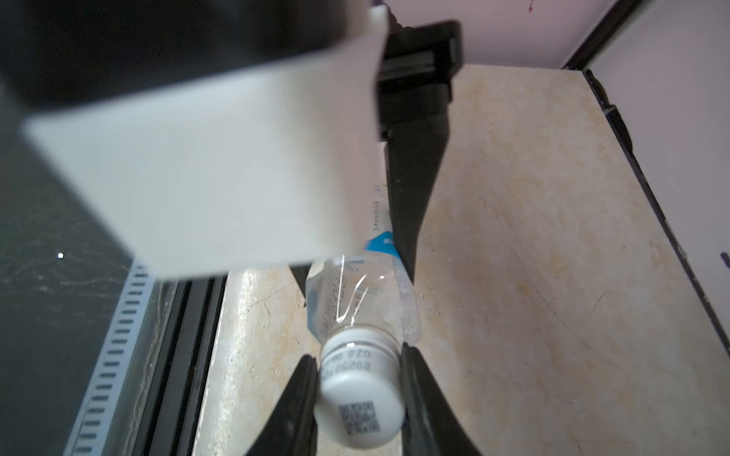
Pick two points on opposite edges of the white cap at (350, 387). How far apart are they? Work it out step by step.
Physical size ≈ 2.5 cm
Edges: (319, 387), (399, 387)
Size in pixels = 399 - 319 = 80 px
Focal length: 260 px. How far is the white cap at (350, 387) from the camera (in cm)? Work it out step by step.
Distance from the camera = focal length · physical size / size in pixels = 260 · 2.5 / 80 = 8.1 cm
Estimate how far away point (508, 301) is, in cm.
36.2
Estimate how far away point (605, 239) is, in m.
0.409
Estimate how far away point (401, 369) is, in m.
0.089
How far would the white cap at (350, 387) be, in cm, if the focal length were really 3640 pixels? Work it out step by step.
Distance from the camera = focal length · physical size / size in pixels = 3640 · 2.5 / 80 = 113.8 cm
